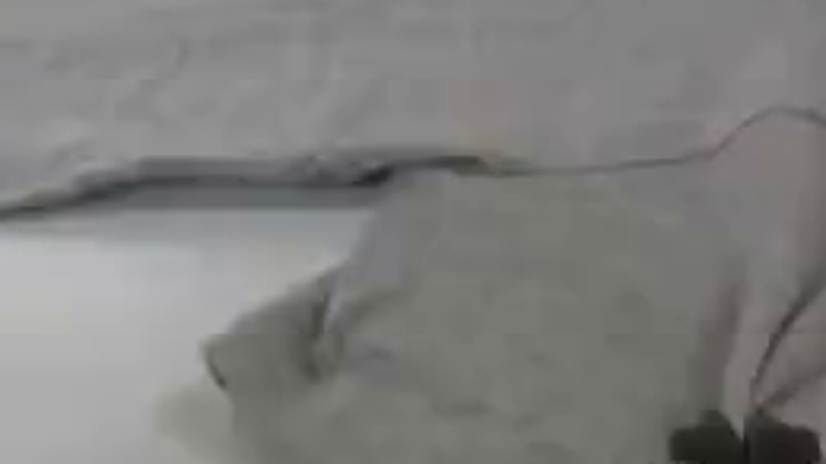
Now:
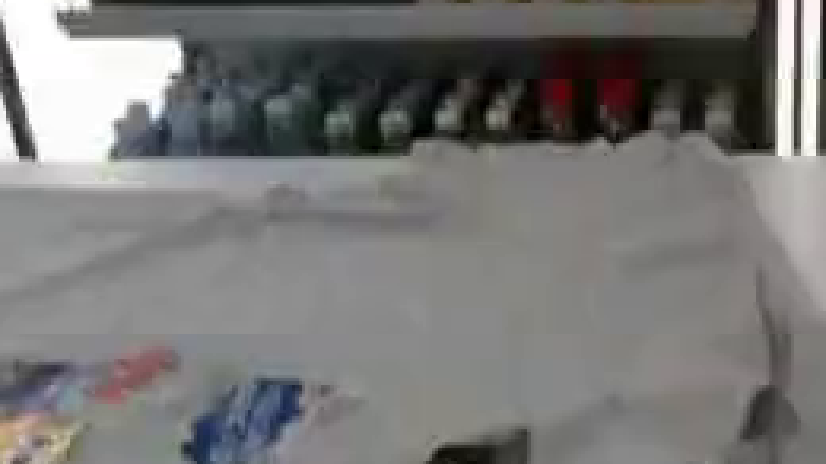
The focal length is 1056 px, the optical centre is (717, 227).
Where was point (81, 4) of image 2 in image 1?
out of view
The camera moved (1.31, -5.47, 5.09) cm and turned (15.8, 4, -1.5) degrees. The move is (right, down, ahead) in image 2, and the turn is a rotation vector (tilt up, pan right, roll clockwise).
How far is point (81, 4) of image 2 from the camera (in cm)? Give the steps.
Same point in image 1: out of view, so can't triangulate
Depth ≈ 134.7 cm
